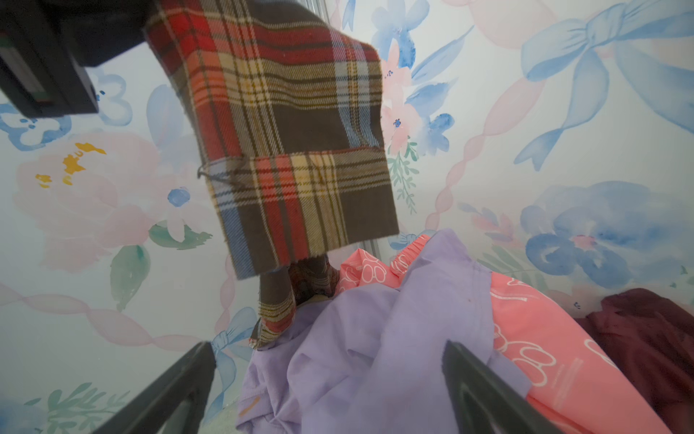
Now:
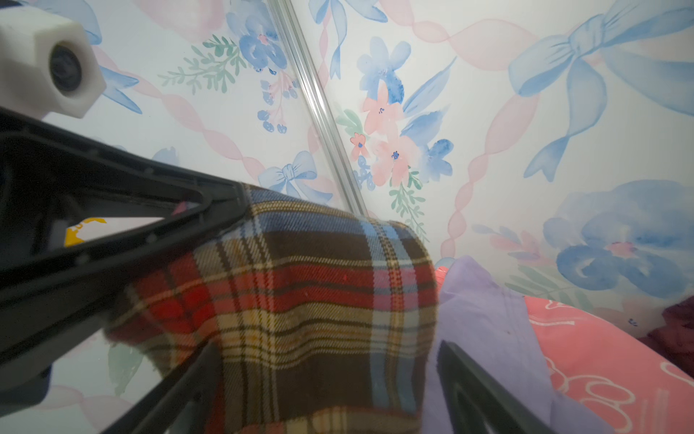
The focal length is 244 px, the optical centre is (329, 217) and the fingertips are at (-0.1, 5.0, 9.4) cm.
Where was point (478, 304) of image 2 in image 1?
[449, 273]
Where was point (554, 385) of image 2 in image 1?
[495, 346]
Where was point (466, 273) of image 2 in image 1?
[445, 244]
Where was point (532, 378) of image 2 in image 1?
[479, 338]
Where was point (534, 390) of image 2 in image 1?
[478, 347]
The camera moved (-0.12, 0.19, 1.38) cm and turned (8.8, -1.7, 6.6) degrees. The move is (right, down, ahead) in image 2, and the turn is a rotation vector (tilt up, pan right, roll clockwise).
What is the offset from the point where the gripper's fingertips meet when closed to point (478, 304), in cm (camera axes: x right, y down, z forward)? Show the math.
Same point in image 1: (449, 273)
Lens distortion: small
Corrected for the turn = (449, 273) rotated by (-8.8, 1.7, -6.6) degrees = (472, 300)
Parallax in x = 472 - 478 = -6 px, too small to triangulate
Estimated depth ≈ 25.6 cm
Right of the camera ≈ 15.8 cm
Down from the camera ≈ 8.6 cm
From the fingertips = (right, down, depth) - fingertips = (15.8, 8.6, 25.6) - (-0.1, 5.0, 9.4) = (15.9, 3.6, 16.2) cm
Between the fingers? no
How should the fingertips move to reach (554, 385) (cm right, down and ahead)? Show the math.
Same point in image 1: (495, 346)
Lens distortion: small, but non-square pixels can throw off triangulation
Estimated depth ≈ 21.2 cm
Right of the camera ≈ 19.8 cm
Down from the camera ≈ 13.7 cm
From the fingertips = (right, down, depth) - fingertips = (19.8, 13.7, 21.2) - (-0.1, 5.0, 9.4) = (19.9, 8.7, 11.8) cm
Between the fingers? no
